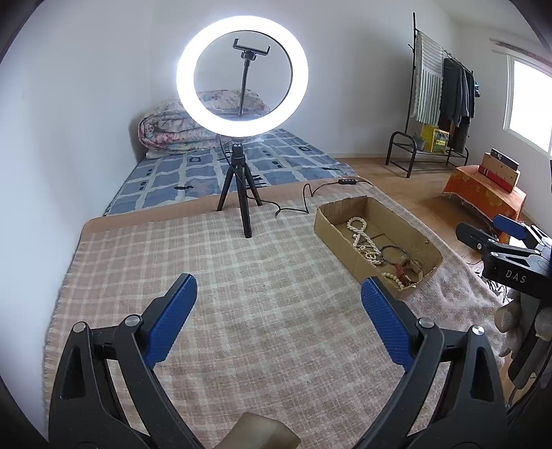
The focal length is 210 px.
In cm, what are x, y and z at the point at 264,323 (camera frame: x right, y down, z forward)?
(-2.0, 16.1, 29.6)

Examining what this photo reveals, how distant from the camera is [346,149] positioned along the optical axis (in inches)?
77.39

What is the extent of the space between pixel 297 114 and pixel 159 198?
1397 mm

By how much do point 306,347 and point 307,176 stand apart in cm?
62.8

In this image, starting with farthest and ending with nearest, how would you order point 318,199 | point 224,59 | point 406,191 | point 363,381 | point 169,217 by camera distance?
point 406,191
point 224,59
point 318,199
point 169,217
point 363,381

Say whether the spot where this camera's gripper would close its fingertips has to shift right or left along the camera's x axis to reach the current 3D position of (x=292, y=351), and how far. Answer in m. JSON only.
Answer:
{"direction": "right", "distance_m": 0.022}

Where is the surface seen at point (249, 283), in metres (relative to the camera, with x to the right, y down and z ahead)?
(-0.049, 0.115, 0.362)

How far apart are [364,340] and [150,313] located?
0.309 metres

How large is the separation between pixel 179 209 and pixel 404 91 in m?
2.488

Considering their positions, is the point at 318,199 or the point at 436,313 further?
the point at 318,199

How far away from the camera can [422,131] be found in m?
1.734

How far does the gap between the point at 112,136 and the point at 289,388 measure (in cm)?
101.9

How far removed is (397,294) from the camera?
0.899 ft

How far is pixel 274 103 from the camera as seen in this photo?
1.528m

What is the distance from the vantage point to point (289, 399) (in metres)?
0.198

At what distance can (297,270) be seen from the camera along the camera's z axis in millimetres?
389

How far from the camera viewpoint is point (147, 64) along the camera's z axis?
1007mm

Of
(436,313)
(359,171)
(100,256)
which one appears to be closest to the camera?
(436,313)

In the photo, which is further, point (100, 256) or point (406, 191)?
point (406, 191)

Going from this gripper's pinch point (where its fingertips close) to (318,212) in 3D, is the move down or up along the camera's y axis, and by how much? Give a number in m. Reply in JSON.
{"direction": "up", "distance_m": 0.047}

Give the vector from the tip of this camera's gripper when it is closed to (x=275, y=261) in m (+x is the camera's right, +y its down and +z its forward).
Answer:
(-0.003, 0.049, 0.278)

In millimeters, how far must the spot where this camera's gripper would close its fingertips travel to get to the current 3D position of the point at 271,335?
203

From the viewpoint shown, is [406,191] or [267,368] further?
[406,191]

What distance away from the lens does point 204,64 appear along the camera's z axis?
3.925 ft

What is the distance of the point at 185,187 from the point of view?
696 mm

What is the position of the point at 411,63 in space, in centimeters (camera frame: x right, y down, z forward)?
(151.6, -173.9, 155.4)

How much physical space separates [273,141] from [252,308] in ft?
3.676
